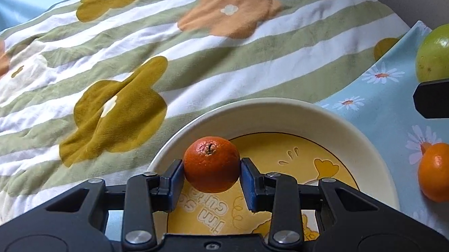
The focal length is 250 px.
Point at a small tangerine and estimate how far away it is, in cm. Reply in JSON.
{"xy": [211, 164], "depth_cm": 13.4}
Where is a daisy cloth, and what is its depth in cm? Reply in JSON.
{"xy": [385, 90], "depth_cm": 24.3}
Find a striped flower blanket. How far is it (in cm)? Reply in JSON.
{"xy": [149, 37], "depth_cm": 63.6}
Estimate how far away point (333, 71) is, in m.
0.481
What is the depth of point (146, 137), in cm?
44.9
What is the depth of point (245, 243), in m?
0.060
